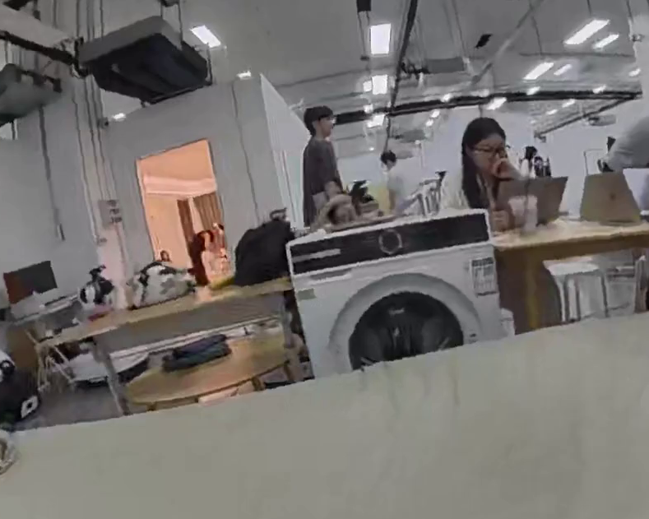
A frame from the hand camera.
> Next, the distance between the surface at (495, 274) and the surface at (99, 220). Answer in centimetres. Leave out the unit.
575
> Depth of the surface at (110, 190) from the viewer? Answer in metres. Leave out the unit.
6.18
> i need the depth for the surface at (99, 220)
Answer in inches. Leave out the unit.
230
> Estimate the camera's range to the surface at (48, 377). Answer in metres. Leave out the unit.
4.13
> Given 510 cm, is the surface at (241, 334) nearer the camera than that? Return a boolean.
true
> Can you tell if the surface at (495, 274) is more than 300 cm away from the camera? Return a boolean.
false
